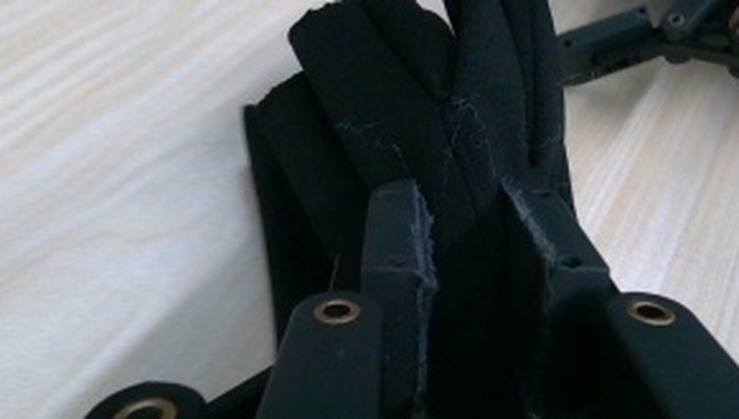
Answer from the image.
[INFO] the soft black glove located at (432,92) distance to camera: 4.5 inches
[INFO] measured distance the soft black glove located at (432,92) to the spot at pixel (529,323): 2.1 inches
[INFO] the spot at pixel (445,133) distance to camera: 4.2 inches
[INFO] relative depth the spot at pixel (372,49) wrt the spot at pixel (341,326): 2.3 inches
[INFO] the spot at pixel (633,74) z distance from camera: 9.0 inches
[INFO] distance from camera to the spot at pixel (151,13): 7.5 inches
